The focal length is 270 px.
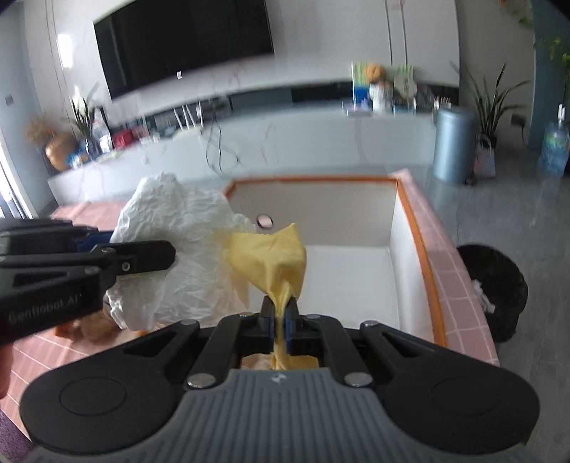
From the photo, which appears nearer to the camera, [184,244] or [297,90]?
[184,244]

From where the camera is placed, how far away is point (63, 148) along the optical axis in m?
1.592

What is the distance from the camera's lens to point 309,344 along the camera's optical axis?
0.302 ft

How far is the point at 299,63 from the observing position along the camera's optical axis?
131.3 cm

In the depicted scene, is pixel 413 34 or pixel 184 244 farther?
pixel 413 34

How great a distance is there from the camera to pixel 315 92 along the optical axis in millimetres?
1424

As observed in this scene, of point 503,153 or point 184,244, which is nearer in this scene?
point 184,244

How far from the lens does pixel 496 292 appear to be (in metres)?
0.514

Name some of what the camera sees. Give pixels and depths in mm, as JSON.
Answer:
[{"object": "orange-rimmed white box", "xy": [415, 228], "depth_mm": 223}, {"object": "yellow cloth", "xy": [274, 262], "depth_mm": 148}]

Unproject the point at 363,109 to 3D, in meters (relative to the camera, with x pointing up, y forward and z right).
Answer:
(0.744, 1.349, 0.469)

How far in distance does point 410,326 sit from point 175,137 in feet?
5.266

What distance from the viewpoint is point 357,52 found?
1.220m

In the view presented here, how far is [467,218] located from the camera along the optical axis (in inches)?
39.26

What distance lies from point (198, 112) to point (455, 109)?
1506 mm

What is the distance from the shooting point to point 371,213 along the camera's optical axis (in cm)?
32.5

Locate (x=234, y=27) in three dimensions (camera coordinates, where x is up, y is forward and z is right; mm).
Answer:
(1168, 1116, -259)

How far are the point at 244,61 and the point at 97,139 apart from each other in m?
1.301

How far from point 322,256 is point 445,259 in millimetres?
179
